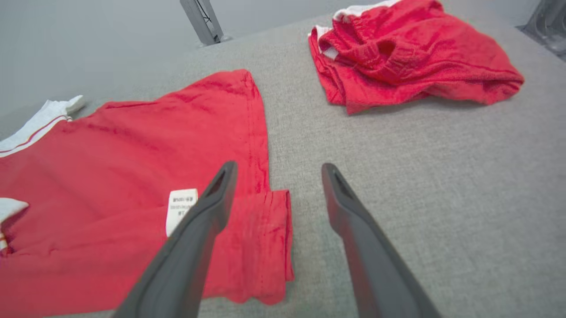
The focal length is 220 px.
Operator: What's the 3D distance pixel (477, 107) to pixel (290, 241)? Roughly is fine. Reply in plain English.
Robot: My estimate is 19 cm.
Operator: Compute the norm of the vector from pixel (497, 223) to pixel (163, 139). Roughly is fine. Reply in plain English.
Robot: Close to 27 cm.
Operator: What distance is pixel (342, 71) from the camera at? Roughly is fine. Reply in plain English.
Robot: I'd say 21 cm.
